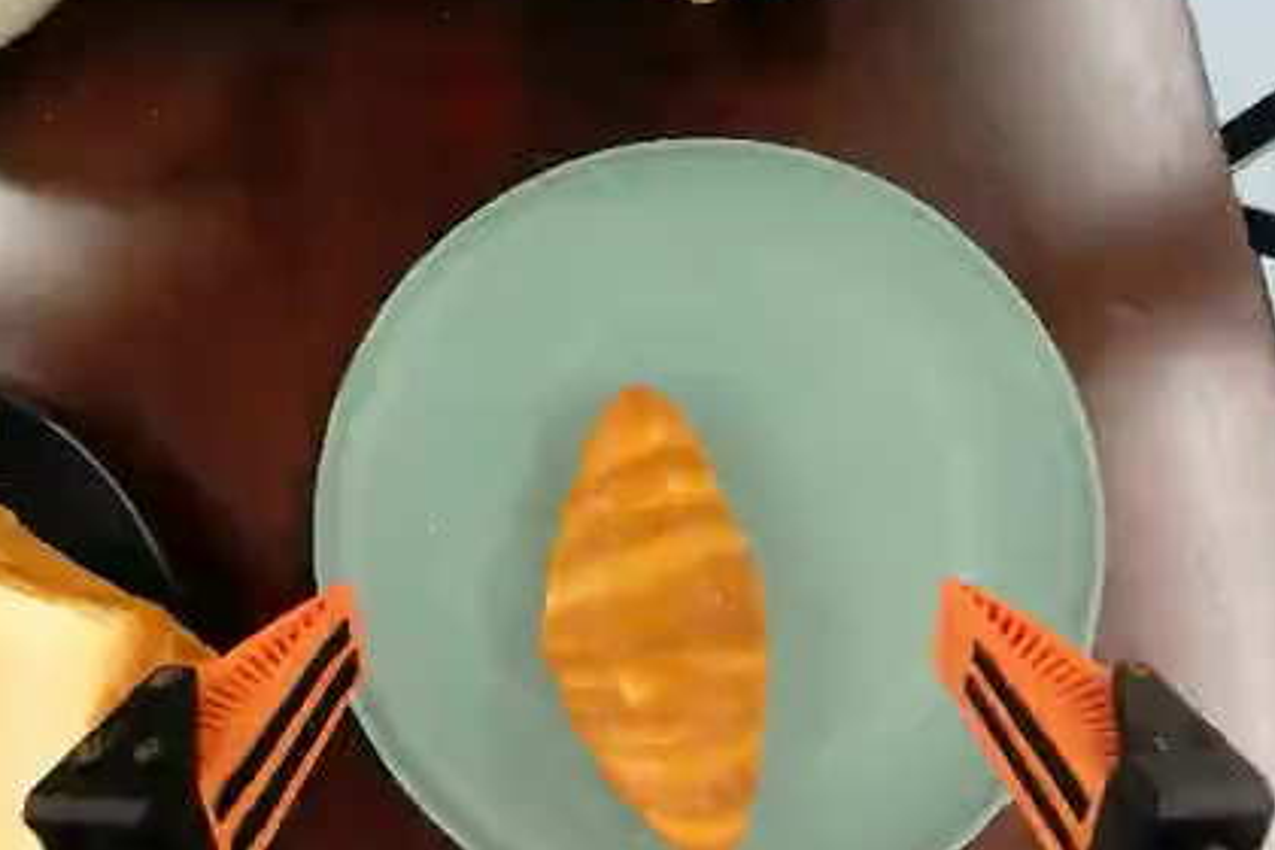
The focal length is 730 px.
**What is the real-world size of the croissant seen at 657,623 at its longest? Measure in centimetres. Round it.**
about 13 centimetres

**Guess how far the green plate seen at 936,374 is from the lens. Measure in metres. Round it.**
about 0.25 metres

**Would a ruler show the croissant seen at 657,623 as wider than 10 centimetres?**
no

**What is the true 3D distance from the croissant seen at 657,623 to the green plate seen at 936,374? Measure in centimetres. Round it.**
about 13 centimetres

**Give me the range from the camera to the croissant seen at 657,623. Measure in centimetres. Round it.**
about 20 centimetres

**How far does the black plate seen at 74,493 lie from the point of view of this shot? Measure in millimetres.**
about 250 millimetres

